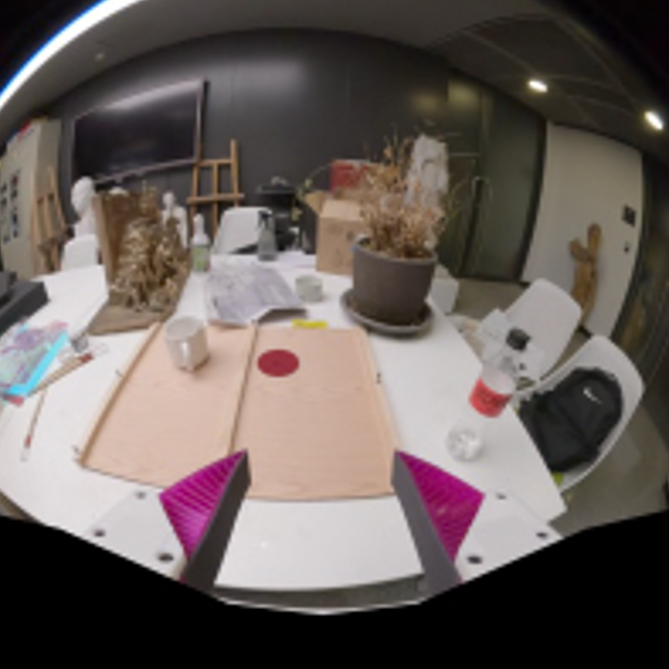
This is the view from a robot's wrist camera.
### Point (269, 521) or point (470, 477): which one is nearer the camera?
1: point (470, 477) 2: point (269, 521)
2

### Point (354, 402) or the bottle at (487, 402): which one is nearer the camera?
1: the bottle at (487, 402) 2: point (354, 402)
1

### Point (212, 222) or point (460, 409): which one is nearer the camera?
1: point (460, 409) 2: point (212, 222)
1

